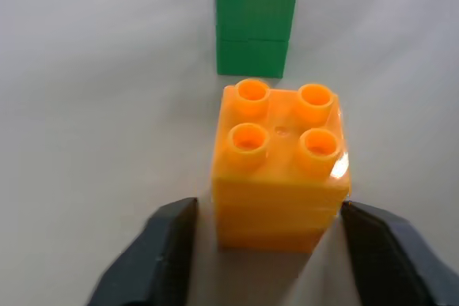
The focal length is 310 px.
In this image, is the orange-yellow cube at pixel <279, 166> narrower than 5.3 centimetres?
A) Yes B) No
A) Yes
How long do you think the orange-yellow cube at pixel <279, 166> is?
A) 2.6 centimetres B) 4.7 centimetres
B) 4.7 centimetres
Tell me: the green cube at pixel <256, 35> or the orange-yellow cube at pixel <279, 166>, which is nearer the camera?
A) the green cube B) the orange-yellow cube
B) the orange-yellow cube
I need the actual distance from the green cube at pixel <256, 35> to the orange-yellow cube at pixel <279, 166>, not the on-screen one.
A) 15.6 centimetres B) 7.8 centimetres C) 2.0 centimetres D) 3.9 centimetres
B) 7.8 centimetres
